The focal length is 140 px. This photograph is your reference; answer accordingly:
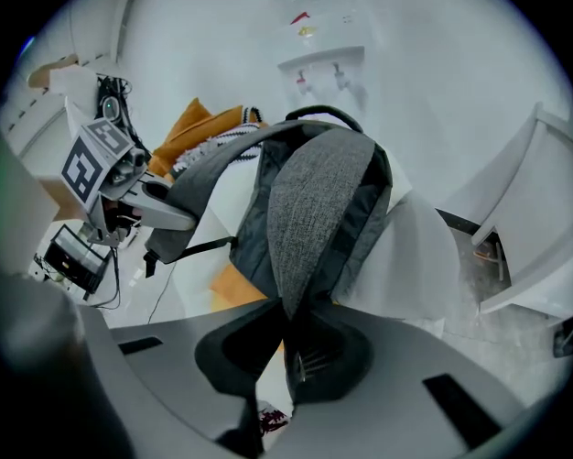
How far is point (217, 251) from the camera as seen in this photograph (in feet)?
1.518

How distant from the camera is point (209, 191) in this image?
0.159m

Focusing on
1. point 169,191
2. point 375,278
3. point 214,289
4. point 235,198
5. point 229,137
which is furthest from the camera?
point 229,137

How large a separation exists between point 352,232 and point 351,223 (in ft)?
0.067

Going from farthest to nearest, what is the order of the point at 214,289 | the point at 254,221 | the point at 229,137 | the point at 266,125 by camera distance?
the point at 266,125 → the point at 229,137 → the point at 214,289 → the point at 254,221

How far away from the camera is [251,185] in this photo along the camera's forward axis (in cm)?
46.3

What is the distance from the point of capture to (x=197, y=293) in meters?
0.428

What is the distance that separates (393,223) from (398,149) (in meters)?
0.207

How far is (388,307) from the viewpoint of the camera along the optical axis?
0.223m

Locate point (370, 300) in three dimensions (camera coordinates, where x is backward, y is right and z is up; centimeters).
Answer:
(-25.3, 18.0, -15.2)

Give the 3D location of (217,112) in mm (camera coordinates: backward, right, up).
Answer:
(-817, -538, 910)

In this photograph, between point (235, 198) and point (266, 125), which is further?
point (266, 125)

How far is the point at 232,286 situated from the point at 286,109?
1.922 feet

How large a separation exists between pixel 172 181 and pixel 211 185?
1.621 ft

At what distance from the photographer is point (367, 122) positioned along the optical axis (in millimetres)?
285

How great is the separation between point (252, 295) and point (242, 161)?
599mm

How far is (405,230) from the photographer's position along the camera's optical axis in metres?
0.218

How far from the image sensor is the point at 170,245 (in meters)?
0.177

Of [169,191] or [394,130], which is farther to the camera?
[394,130]

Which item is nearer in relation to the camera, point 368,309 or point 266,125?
point 368,309

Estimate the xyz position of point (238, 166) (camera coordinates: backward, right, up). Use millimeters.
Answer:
(-486, -184, 241)

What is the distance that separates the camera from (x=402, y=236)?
0.723ft

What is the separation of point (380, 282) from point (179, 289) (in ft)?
2.169
